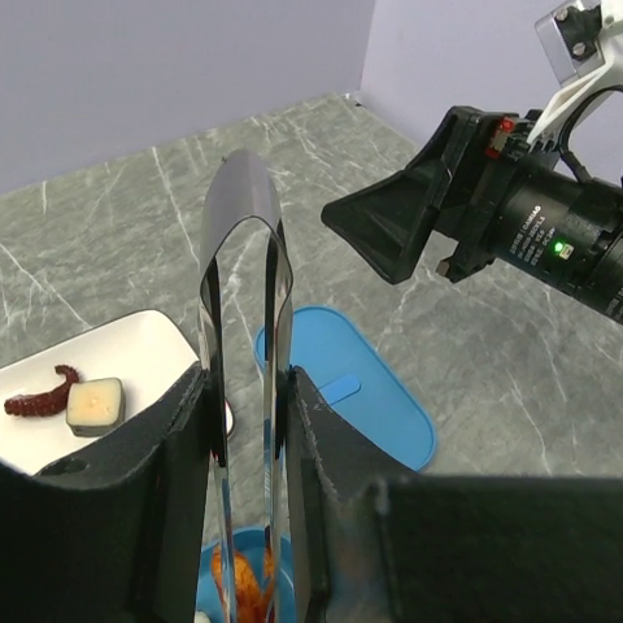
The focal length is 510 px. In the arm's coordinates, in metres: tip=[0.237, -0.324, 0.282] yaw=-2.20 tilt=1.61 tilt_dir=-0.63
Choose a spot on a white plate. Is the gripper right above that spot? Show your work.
White plate: pixel (139, 349)
Going straight down, the gripper lands at: (232, 599)
Offset right in the picture ≈ -0.095 m
Offset up in the picture ≈ 0.193 m
Picture right, in the arm's axes = (cos(yaw), sin(yaw)) = (cos(-2.20), sin(-2.20)) = (-0.589, -0.808)
Picture up, in the arm's axes = (-sin(yaw), cos(yaw)) = (0.808, -0.589)
Move = offset right · picture right + offset up · picture up = -0.095 · (-0.589, -0.808) + 0.193 · (0.808, -0.589) = (0.212, -0.037) m
Goal = tip + move = (0.237, -0.324) + (0.212, -0.037) = (0.449, -0.361) m
Length of the move = √(0.212² + (-0.037)²) = 0.215 m
Lined up (within 0.02 m)? 0.215 ≥ 0.02, so no
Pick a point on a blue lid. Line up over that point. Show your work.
Blue lid: pixel (356, 382)
Going straight down, the gripper lands at: (232, 599)
Offset right in the picture ≈ 0.101 m
Offset up in the picture ≈ 0.175 m
Picture right, in the arm's axes = (cos(yaw), sin(yaw)) = (cos(-2.20), sin(-2.20)) = (-0.589, -0.808)
Picture up, in the arm's axes = (-sin(yaw), cos(yaw)) = (0.808, -0.589)
Move = offset right · picture right + offset up · picture up = 0.101 · (-0.589, -0.808) + 0.175 · (0.808, -0.589) = (0.082, -0.185) m
Goal = tip + move = (0.237, -0.324) + (0.082, -0.185) = (0.319, -0.509) m
Length of the move = √(0.082² + (-0.185)²) = 0.202 m
Already lined up (within 0.02 m)? 0.202 ≥ 0.02, so no
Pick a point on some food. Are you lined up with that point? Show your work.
Food: pixel (38, 405)
Going straight down, the gripper lands at: (232, 599)
Offset right in the picture ≈ -0.164 m
Offset up in the picture ≈ 0.128 m
Picture right, in the arm's axes = (cos(yaw), sin(yaw)) = (cos(-2.20), sin(-2.20)) = (-0.589, -0.808)
Picture up, in the arm's axes = (-sin(yaw), cos(yaw)) = (0.808, -0.589)
Move = offset right · picture right + offset up · picture up = -0.164 · (-0.589, -0.808) + 0.128 · (0.808, -0.589) = (0.200, 0.057) m
Goal = tip + move = (0.237, -0.324) + (0.200, 0.057) = (0.437, -0.267) m
Length of the move = √(0.200² + 0.057²) = 0.208 m
Lined up (within 0.02 m)? 0.208 ≥ 0.02, so no
